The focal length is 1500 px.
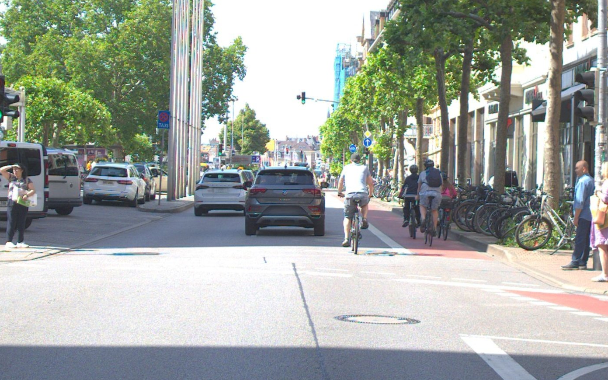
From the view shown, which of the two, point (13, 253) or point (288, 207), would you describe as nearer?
point (13, 253)

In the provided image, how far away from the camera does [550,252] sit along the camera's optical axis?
26.7 metres

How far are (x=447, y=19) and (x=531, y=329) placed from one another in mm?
27437

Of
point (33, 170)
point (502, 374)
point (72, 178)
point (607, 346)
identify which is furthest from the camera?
point (72, 178)

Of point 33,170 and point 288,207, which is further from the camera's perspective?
point 288,207

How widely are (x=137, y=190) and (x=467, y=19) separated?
49.6 ft

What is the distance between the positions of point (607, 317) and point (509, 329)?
87.9 inches

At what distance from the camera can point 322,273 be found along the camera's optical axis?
20.9m

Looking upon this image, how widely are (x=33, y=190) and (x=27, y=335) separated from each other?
13.9 meters

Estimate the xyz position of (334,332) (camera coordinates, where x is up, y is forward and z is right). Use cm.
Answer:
(-130, 1378, 28)

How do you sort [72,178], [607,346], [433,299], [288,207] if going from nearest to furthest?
[607,346]
[433,299]
[288,207]
[72,178]

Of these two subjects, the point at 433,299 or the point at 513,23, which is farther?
the point at 513,23

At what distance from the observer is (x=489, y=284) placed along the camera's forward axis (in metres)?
20.2

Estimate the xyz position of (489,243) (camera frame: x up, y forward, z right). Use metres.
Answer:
(-1.10, 31.08, 3.85)

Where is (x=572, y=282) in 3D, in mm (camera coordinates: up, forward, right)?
(-1287, 21104, 3776)

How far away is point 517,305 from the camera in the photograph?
17197 mm

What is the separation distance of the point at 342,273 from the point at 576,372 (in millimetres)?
9511

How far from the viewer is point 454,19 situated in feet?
135

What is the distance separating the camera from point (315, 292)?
1757cm

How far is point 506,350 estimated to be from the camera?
12958 millimetres

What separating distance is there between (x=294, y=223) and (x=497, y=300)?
586 inches

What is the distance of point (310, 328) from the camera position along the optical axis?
1399 cm

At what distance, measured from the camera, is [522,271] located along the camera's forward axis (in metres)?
23.5
